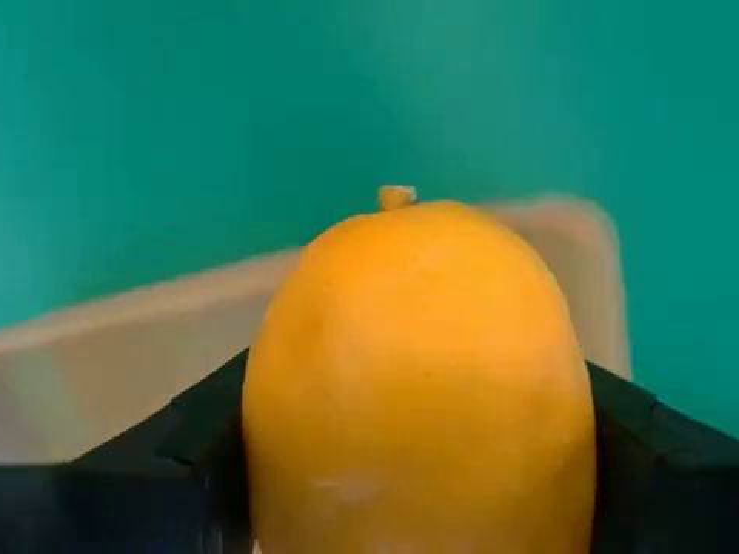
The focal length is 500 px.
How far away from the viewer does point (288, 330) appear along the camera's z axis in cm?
7.3

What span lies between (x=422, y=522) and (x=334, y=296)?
0.032 meters

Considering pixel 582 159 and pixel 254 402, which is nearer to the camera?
pixel 254 402

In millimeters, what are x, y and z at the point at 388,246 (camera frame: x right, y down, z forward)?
(3, -4, 75)

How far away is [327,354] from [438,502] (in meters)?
0.023

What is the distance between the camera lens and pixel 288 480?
0.220ft

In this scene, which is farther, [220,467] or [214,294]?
[214,294]

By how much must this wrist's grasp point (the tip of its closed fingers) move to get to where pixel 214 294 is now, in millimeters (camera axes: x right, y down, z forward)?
(-70, -11, 97)

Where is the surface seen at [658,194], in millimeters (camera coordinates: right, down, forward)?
(126, -36, 224)

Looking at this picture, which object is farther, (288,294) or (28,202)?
(28,202)

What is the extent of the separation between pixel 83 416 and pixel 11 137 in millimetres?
131

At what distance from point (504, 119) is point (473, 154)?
1.9 centimetres

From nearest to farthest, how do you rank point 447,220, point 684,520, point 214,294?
1. point 684,520
2. point 447,220
3. point 214,294

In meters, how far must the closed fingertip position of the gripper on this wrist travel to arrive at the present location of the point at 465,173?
0.136

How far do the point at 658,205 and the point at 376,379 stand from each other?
0.209m

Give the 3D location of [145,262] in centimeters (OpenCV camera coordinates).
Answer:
(-10.7, -0.7, 23.5)

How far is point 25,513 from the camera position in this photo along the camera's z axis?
0.035 m

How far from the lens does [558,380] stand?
0.230ft

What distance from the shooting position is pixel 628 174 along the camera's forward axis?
222mm

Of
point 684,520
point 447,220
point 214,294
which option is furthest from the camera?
point 214,294

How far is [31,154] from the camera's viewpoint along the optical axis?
221 mm

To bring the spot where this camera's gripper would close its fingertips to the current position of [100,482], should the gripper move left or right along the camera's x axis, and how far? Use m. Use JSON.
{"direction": "left", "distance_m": 0.026}

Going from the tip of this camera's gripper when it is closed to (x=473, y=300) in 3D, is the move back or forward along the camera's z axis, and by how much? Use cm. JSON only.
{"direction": "back", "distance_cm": 3.9}

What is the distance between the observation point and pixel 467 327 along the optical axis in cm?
6.8

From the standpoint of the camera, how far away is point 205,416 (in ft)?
0.224

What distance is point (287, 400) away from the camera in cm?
6.8
